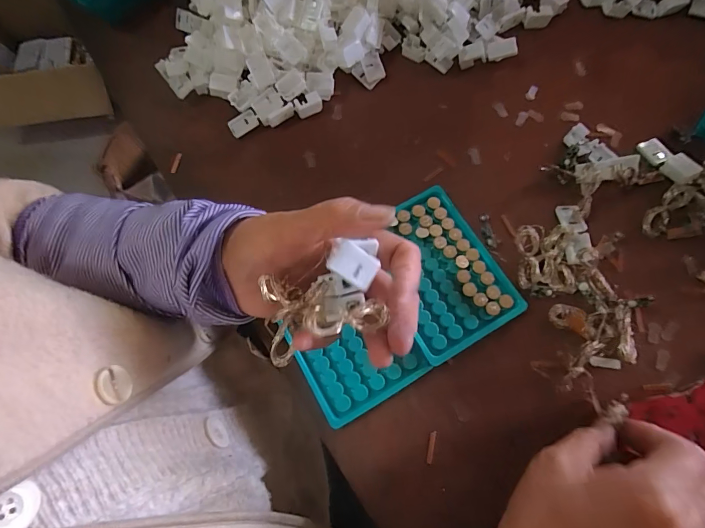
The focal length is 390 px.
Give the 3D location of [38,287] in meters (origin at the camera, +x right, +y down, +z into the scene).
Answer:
(-0.178, 0.013, 0.220)

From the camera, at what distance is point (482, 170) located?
1.218 ft

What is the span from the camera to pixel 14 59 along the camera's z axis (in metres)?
1.393

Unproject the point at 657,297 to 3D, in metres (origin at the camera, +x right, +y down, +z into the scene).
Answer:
(0.263, 0.029, 0.335)

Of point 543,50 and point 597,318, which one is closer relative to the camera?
point 597,318

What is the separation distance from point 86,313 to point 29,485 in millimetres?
91

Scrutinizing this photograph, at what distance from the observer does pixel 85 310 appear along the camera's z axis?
0.235 m

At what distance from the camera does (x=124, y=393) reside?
231mm

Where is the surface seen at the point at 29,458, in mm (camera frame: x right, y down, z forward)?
(-149, 90, 179)

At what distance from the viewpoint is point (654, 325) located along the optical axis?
32.6 cm

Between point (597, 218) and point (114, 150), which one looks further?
point (114, 150)

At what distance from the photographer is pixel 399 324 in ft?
0.697

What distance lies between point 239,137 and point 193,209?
16.4 centimetres

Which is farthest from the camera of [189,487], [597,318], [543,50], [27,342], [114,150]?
[114,150]

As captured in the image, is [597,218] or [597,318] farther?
[597,218]

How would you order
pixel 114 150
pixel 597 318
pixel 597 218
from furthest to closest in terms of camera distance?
pixel 114 150 > pixel 597 218 > pixel 597 318

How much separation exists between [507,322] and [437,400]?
8.5cm

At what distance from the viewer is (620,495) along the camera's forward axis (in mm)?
201

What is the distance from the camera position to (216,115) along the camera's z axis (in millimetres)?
387

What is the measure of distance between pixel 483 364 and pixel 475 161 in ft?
0.627

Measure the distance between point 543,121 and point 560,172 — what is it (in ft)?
0.213

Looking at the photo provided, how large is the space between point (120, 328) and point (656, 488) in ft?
1.039

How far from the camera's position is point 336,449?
0.989 ft
